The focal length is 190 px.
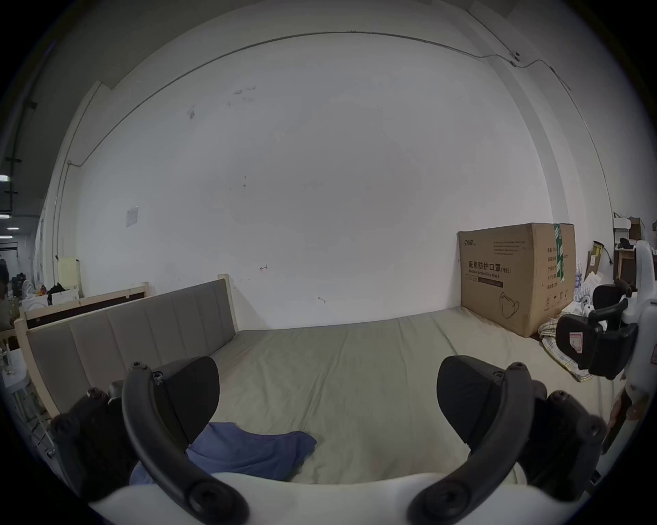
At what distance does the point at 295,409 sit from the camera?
45.5 cm

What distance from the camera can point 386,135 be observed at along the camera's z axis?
1.04 m

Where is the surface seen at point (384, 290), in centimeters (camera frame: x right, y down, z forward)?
(33.2, 16.2, 111.7)

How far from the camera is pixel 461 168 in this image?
1021mm

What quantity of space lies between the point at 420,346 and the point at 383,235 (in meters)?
0.64

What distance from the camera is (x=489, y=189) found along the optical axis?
1.02 meters

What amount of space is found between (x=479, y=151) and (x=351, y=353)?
159.5 centimetres

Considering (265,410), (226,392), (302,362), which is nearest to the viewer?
(265,410)

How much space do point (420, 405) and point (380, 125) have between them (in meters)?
1.44

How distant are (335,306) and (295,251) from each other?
403 millimetres

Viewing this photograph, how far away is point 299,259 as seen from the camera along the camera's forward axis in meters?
1.13

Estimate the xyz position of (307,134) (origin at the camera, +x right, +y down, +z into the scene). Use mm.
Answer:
(-134, -829, 1065)

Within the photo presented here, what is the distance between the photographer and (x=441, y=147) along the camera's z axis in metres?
1.02

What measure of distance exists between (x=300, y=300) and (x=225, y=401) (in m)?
0.73

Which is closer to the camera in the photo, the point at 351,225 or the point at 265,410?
the point at 265,410

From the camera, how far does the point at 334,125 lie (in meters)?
1.05

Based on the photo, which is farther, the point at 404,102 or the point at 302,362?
the point at 404,102

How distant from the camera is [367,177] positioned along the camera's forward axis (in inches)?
42.16

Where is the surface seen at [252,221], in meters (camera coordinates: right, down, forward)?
(-0.468, -0.256, 1.125)

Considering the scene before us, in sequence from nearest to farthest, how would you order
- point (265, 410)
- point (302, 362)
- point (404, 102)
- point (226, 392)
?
point (265, 410)
point (226, 392)
point (302, 362)
point (404, 102)

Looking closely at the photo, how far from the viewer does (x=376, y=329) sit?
98.3 centimetres

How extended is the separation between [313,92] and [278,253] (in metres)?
1.19
